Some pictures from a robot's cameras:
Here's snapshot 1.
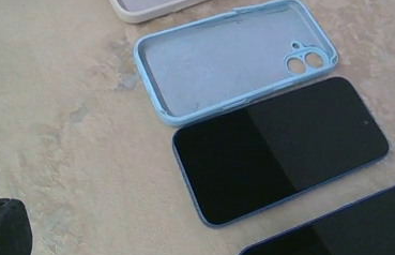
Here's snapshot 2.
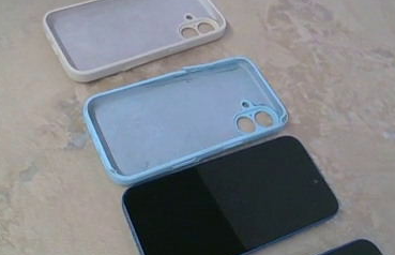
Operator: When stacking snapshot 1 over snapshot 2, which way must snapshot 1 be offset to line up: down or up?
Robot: Down.
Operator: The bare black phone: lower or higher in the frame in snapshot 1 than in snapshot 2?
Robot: Higher.
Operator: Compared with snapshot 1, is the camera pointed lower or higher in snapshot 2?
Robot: Higher.
